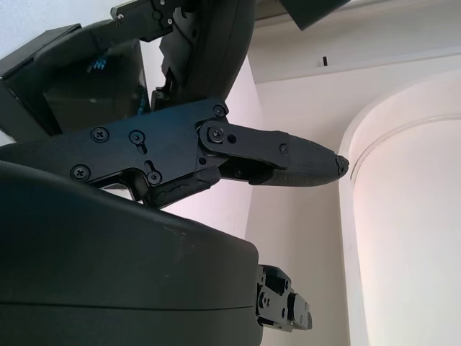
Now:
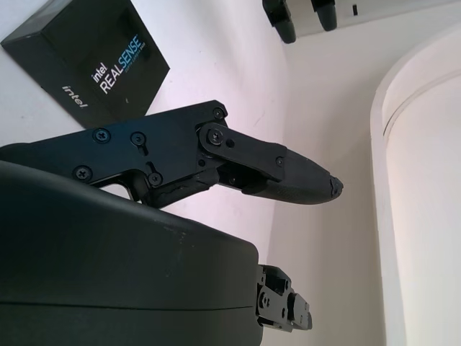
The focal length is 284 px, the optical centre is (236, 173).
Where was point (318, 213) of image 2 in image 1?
[288, 252]
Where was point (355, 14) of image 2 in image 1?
[325, 65]
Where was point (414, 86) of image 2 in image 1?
[377, 133]
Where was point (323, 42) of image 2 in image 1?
[295, 88]
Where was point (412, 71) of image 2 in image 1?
[375, 120]
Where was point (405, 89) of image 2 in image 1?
[369, 135]
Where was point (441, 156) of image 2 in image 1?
[403, 199]
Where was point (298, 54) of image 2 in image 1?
[273, 97]
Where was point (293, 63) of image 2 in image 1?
[268, 105]
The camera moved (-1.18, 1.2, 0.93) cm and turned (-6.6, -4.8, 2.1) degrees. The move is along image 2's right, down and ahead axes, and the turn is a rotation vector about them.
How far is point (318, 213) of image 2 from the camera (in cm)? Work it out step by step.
In image 1: (288, 252)
Lens distortion: small
With the camera's turn undone = (288, 252) rotated by (6.6, 4.8, -2.1) degrees = (314, 216)
Parallax in x = 314 - 318 = -4 px, too small to triangulate
Estimated depth ≈ 94.4 cm
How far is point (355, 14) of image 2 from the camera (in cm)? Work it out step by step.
In image 1: (325, 65)
Lens distortion: small
With the camera's turn undone = (325, 65) rotated by (6.6, 4.8, -2.1) degrees = (353, 17)
Parallax in y = 17 - 14 = 3 px, too small to triangulate
Estimated depth ≈ 128.3 cm
